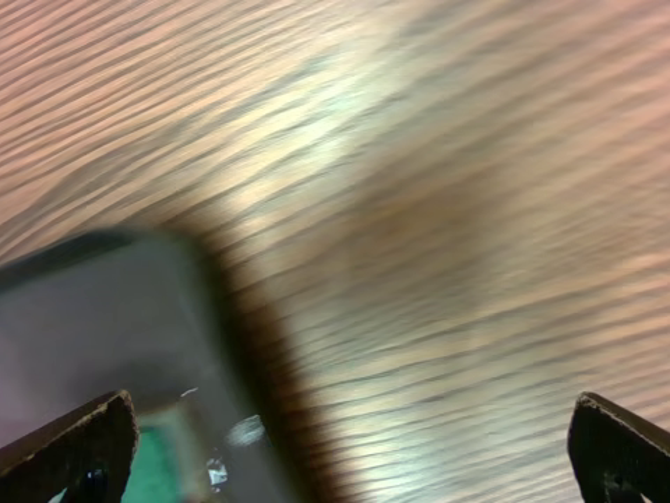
1. Depth to the point at column 21, row 109, please.
(a) 0.18 m (b) 0.30 m
a
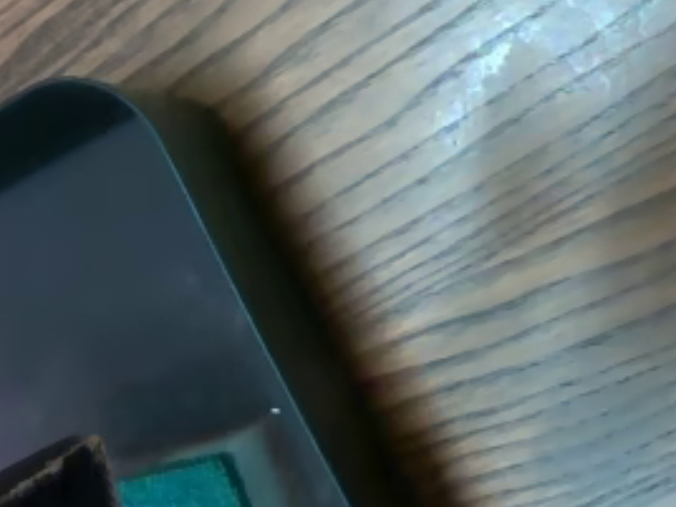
2. Depth to the point at column 281, row 457, please.
(a) 0.25 m (b) 0.46 m
a
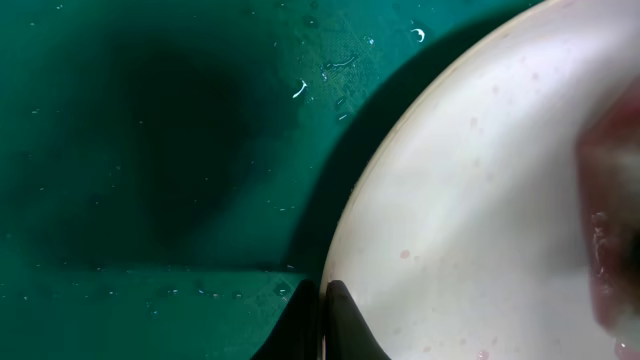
3. Depth to the point at column 276, row 113, please.
(a) 0.09 m (b) 0.05 m
a
